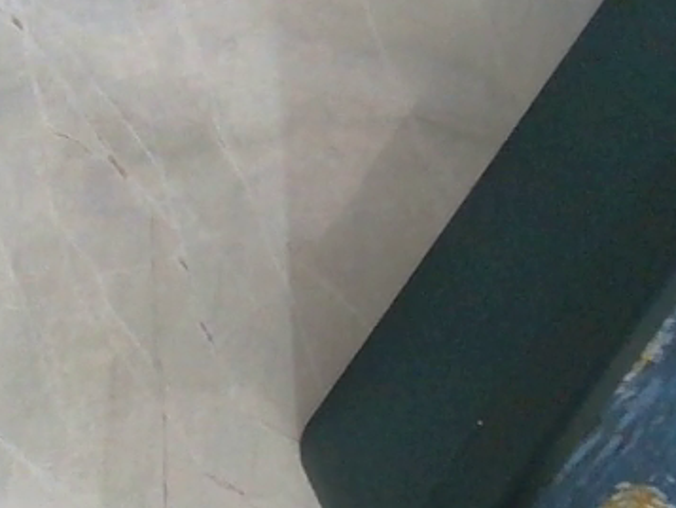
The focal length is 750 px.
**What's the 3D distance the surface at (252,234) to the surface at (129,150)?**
~3.0 cm

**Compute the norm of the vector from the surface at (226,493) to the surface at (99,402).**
~3.6 cm

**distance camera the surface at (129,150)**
~15.0 cm

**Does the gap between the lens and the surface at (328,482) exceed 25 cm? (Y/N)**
N

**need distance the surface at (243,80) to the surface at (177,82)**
~1.3 cm

